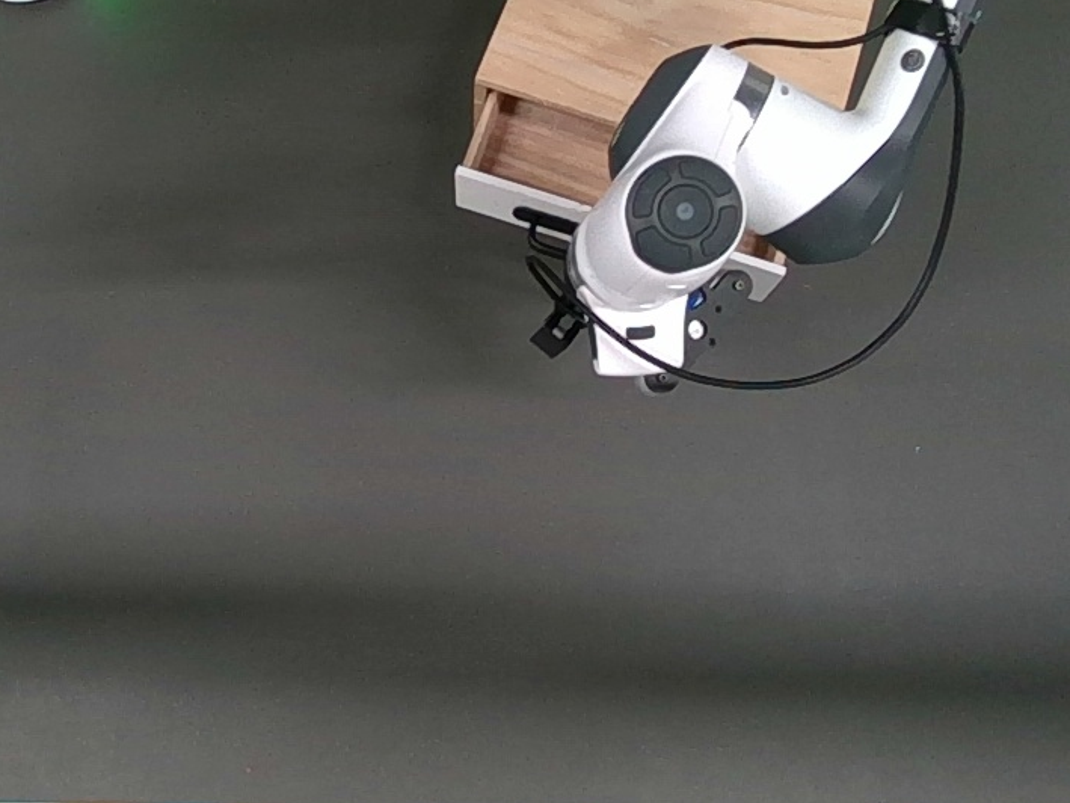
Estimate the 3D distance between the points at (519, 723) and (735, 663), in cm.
21.8
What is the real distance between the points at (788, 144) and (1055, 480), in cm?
65.0
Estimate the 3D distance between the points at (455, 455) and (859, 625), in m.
0.43
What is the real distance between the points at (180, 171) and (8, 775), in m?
0.66
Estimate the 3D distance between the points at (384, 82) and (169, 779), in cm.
79.1
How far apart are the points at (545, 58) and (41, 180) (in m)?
0.62
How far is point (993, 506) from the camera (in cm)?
100.0
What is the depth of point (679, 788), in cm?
92.4
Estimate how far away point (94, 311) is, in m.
1.11
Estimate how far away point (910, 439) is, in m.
1.02
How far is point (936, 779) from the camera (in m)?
0.92
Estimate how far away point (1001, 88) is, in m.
1.17
